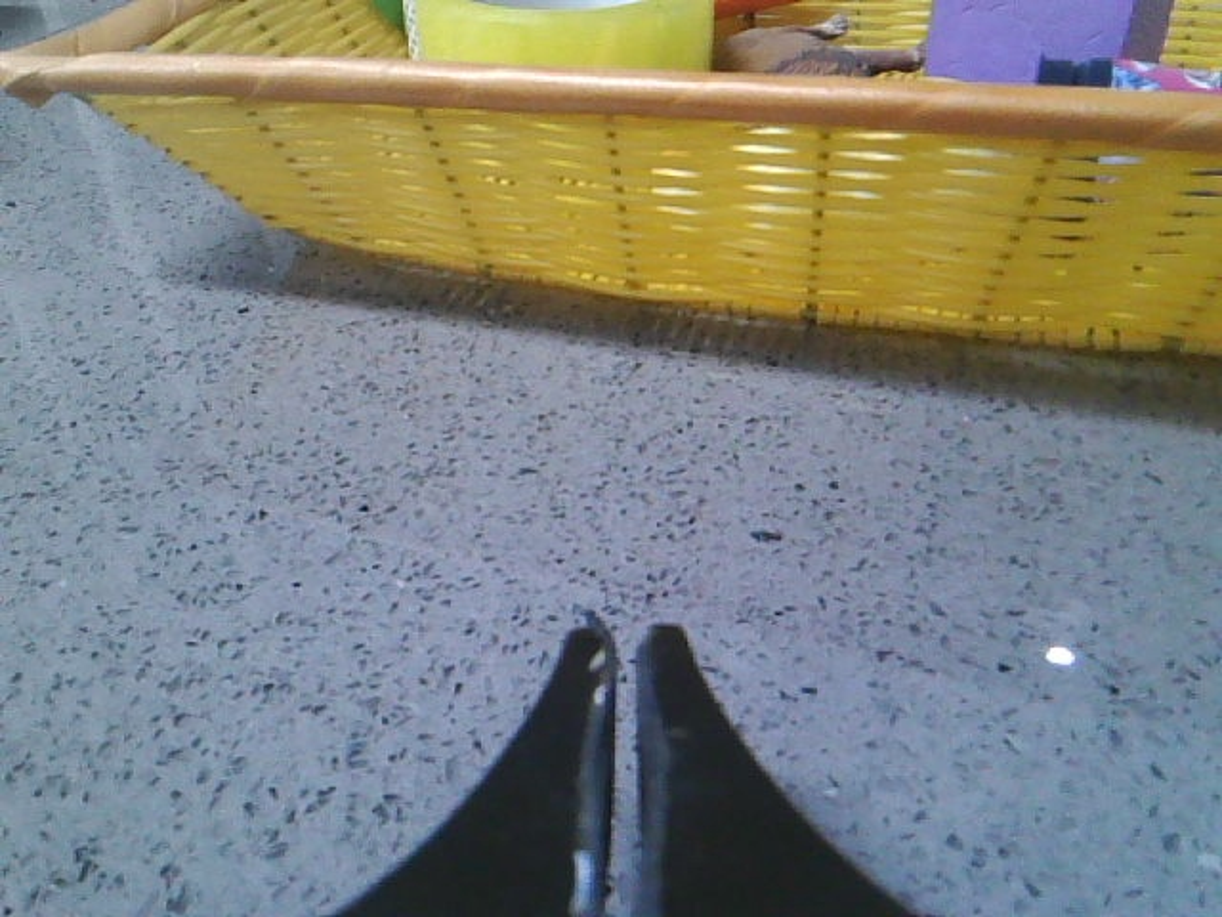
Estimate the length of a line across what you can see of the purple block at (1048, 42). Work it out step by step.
Real span ≈ 6.1 cm
Opposite edges: (927, 42), (1127, 42)
Apparent span = 1127 − 927 = 200 px
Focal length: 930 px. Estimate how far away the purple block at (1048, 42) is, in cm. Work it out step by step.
Depth = focal length × real span / apparent span = 930 × 6.1 / 200 = 28.4 cm
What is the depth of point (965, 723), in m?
0.157
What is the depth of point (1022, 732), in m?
0.156
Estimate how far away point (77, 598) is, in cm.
18.1
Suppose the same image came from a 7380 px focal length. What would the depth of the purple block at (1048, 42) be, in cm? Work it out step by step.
Depth = focal length × real span / apparent span = 7380 × 6.1 / 200 = 225.1 cm
